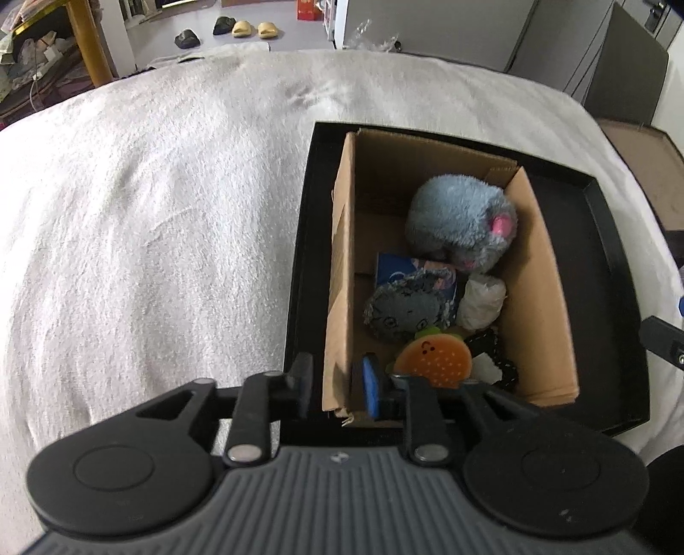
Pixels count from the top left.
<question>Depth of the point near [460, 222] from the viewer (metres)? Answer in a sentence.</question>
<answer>Looking through the camera, the point near [460, 222] is about 0.209 m away.</answer>
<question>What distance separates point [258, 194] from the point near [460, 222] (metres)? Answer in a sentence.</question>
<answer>Going straight from point [258, 194] to the point near [460, 222] covers 0.197 m.</answer>
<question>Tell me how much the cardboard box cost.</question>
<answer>The photo can't show what the cardboard box cost.</answer>
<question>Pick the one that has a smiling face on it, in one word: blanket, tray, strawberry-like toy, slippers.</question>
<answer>Toy</answer>
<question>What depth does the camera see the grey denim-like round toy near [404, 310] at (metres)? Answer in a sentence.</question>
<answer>From the lens, the grey denim-like round toy near [404, 310] is about 0.214 m away.</answer>
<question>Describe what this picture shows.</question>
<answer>A gripper reaches toward an open cardboard box of soft toys and other small items, which sits in a black tray on a fuzzy white cover, with some footwear on the floor in the background.</answer>
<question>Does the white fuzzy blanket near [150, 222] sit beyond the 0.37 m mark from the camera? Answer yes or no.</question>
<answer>No.</answer>
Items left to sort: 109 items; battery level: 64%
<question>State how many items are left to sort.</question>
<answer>There are 109 items left to sort.</answer>
